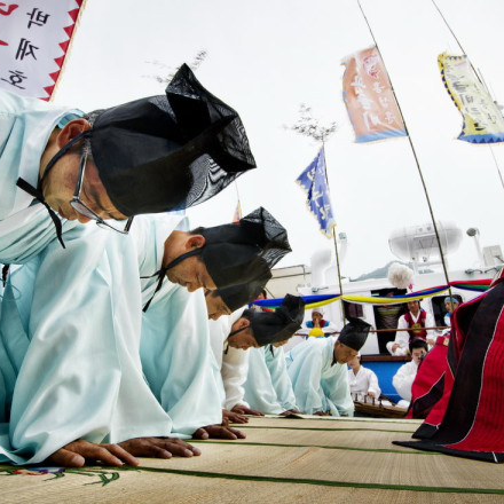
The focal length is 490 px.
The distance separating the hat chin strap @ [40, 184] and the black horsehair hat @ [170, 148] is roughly 9 in.
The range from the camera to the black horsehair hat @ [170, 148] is 33 in.
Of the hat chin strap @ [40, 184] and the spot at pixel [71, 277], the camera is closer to the hat chin strap @ [40, 184].
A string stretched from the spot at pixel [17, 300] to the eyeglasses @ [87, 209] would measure 13 in.
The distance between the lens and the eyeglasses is 33 in.
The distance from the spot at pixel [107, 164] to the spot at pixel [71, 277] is 11 in.
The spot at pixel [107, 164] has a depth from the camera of 32 in.
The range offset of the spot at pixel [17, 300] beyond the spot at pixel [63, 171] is 8 in.
